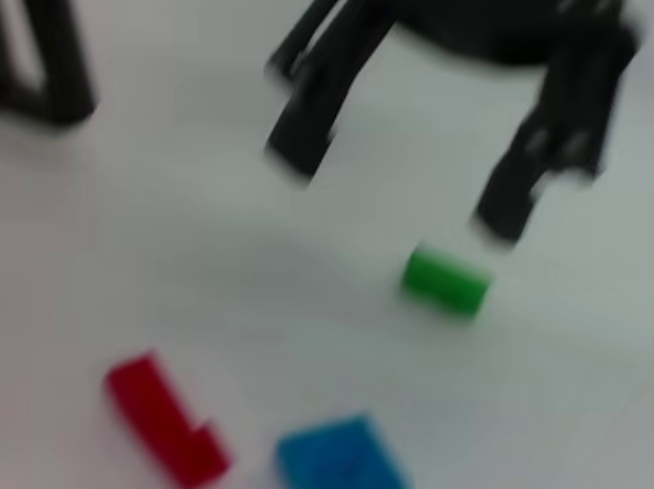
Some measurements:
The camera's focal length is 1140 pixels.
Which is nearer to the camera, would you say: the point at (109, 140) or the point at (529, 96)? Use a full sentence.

In the depth comparison of the point at (109, 140) and the point at (529, 96), the closer one is the point at (109, 140).

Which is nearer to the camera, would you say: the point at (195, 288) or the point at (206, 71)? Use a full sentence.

In the depth comparison of the point at (195, 288) and the point at (206, 71), the closer one is the point at (195, 288).

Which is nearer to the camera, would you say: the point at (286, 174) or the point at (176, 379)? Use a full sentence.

In the depth comparison of the point at (286, 174) and the point at (176, 379), the closer one is the point at (176, 379).

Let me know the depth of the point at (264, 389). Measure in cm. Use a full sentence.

The camera is separated from the point at (264, 389) by 37.8 cm.

